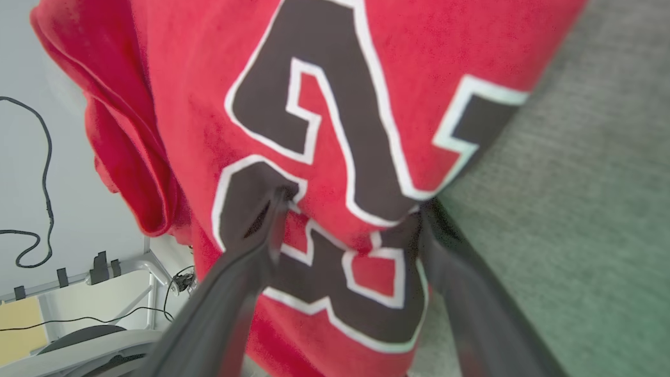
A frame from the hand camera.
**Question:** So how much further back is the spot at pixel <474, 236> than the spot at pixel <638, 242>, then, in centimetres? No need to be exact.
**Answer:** Around 2 cm.

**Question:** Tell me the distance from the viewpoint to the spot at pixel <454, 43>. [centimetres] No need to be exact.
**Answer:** Around 6 cm.

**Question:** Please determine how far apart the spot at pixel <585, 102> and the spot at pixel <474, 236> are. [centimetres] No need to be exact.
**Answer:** Around 4 cm.

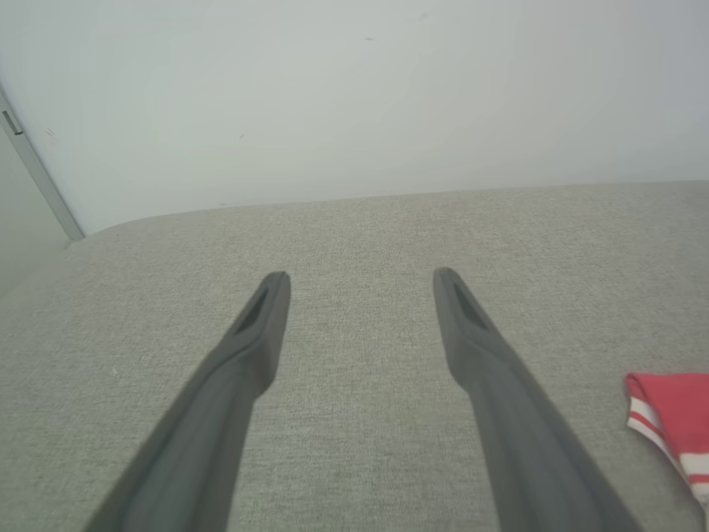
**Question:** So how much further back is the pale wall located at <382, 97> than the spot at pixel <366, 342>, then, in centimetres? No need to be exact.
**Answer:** Around 29 cm.

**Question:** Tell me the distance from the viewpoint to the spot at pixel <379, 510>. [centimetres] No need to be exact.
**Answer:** Around 16 cm.

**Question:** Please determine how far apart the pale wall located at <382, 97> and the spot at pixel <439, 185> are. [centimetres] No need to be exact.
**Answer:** Around 17 cm.

